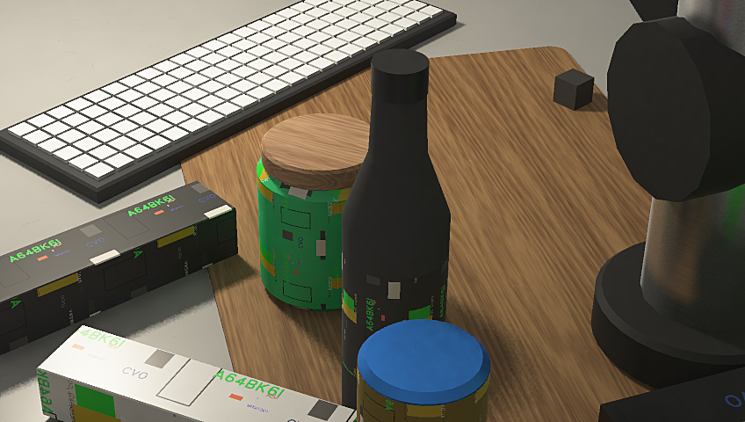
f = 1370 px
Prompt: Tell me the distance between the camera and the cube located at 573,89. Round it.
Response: ~115 centimetres

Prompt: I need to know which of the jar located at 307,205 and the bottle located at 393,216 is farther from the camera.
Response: the jar

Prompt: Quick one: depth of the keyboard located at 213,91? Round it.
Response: ~115 centimetres

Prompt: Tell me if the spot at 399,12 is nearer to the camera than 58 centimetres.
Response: no

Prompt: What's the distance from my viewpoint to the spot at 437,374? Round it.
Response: ~66 centimetres

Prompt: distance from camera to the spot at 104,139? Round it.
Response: ~107 centimetres

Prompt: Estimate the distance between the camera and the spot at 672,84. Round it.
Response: ~76 centimetres

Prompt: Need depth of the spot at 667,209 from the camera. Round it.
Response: ~82 centimetres

